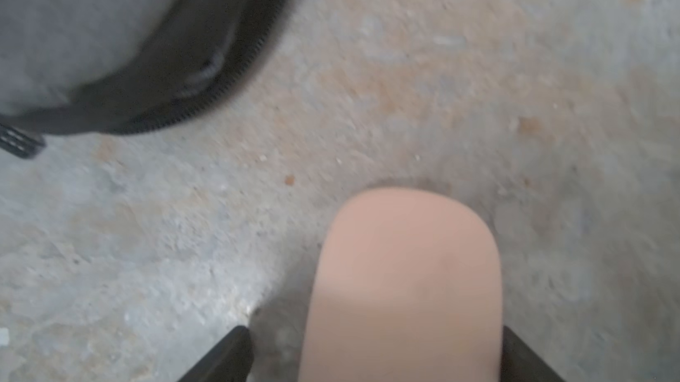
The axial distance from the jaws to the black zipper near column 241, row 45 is 4.0 centimeters.
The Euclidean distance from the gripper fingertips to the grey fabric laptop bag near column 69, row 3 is 12.3 centimeters.
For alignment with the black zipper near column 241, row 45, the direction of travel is left.
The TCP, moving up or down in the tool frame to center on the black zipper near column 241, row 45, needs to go 8.1 centimeters up.
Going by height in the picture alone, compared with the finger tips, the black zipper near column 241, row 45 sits higher.
